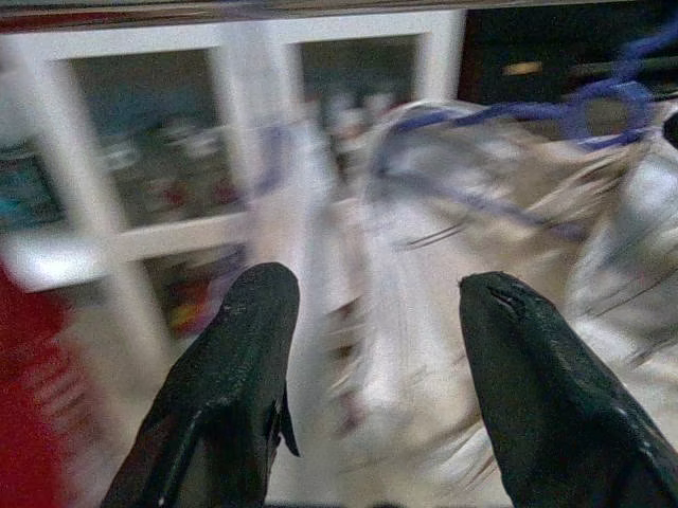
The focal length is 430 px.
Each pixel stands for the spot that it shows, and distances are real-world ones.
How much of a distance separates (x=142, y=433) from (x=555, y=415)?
0.196 ft

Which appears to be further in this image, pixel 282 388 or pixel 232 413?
pixel 282 388

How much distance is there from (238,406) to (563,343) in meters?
0.05

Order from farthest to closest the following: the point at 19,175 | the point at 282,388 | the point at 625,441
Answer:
the point at 19,175
the point at 282,388
the point at 625,441

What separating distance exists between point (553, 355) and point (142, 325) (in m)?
0.98

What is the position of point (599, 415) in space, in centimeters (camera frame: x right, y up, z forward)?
(3.6, -2.2, 5.9)

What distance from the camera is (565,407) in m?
0.06

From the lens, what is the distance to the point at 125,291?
885mm

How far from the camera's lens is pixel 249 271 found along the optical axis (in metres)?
0.10

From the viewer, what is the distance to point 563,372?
0.209ft

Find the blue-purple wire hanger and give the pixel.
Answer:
(592, 112)

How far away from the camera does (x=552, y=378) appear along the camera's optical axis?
0.210 ft

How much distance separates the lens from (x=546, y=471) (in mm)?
67

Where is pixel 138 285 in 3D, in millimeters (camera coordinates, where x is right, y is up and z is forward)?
(-420, -61, 887)

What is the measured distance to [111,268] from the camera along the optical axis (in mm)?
857

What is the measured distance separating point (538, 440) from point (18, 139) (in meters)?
0.94

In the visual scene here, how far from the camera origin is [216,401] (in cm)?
6.0
